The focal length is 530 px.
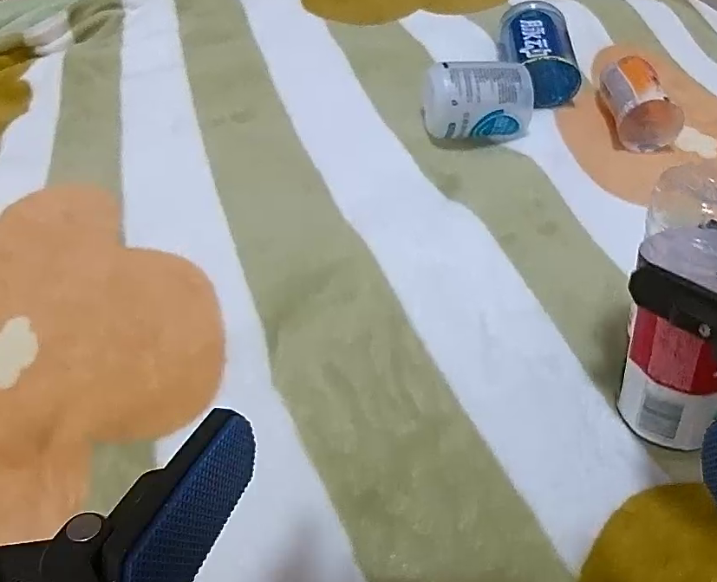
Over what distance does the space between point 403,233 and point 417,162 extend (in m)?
0.07

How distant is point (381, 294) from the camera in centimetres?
29.0

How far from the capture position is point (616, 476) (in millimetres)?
208

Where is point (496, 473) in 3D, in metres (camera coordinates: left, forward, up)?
(-0.057, 0.217, -0.080)

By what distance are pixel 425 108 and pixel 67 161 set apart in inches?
11.67

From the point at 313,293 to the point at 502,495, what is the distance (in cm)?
14.7

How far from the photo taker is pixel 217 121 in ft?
1.37

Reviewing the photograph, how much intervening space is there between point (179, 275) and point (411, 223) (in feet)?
0.48

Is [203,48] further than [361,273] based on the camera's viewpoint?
Yes

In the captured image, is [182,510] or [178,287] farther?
[178,287]

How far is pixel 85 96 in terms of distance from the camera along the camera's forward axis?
450 mm

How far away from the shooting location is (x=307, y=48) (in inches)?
18.36

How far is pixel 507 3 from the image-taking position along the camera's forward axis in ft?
1.63

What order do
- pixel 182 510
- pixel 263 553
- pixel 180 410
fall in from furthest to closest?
pixel 180 410 → pixel 263 553 → pixel 182 510

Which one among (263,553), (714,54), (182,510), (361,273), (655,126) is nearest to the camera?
(182,510)

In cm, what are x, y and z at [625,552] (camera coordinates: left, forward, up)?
(-10.5, 18.3, -11.1)

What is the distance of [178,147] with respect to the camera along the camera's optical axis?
0.40m

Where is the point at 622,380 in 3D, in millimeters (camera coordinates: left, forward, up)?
(-120, 222, -43)

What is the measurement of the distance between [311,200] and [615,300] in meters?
0.20

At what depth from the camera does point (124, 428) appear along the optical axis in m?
0.25

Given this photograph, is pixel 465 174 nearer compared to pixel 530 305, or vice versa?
pixel 530 305

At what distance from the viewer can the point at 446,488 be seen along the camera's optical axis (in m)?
0.21

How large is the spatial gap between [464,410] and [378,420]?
40mm
